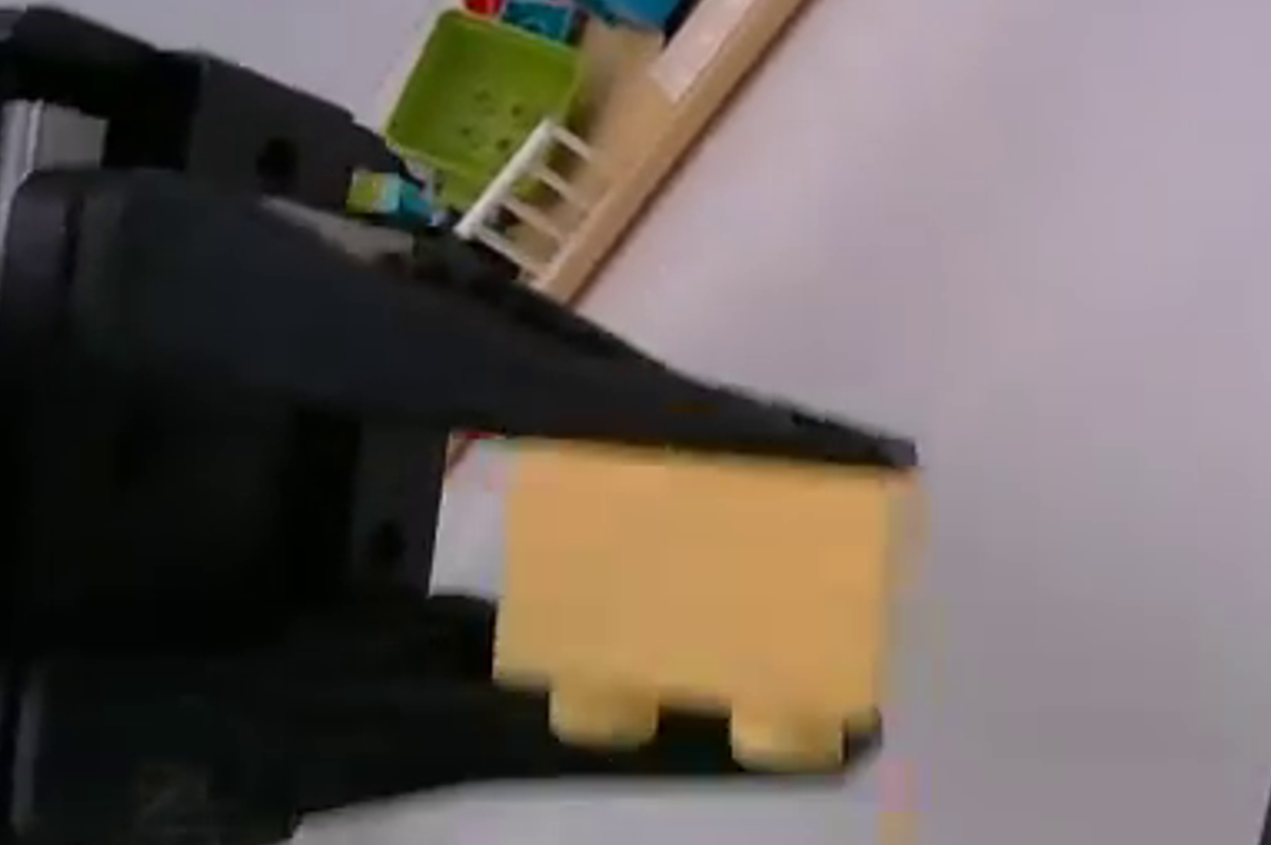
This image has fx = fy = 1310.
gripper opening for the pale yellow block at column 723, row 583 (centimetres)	2
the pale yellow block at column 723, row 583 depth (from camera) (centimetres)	11
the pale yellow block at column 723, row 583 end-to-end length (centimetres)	3
